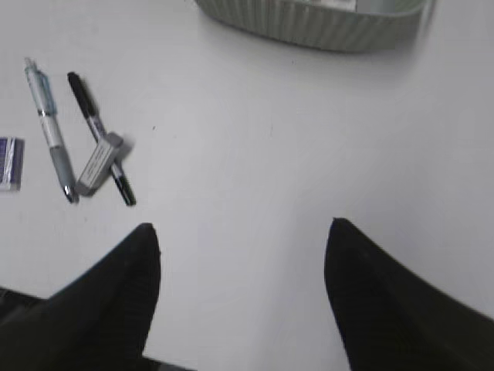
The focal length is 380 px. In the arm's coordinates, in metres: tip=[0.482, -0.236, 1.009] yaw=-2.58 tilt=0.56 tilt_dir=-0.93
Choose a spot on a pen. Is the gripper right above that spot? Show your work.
Pen: at (38, 81)
Going straight down, the gripper lands at: (252, 232)
Offset right in the picture: about -0.190 m
Offset up in the picture: about 0.137 m
Picture right, in the arm's axes = (cos(yaw), sin(yaw)) = (cos(-2.58), sin(-2.58)) = (-0.846, -0.533)
Picture up, in the arm's axes = (-sin(yaw), cos(yaw)) = (0.533, -0.846)
Move = offset right * picture right + offset up * picture up = -0.190 * (-0.846, -0.533) + 0.137 * (0.533, -0.846) = (0.234, -0.015) m
Target = tip + move = (0.482, -0.236) + (0.234, -0.015) = (0.716, -0.251) m
Length of the move = sqrt(0.234^2 + (-0.015)^2) = 0.234 m
Lined up (within 0.02 m)? 0.234 >= 0.02, so no
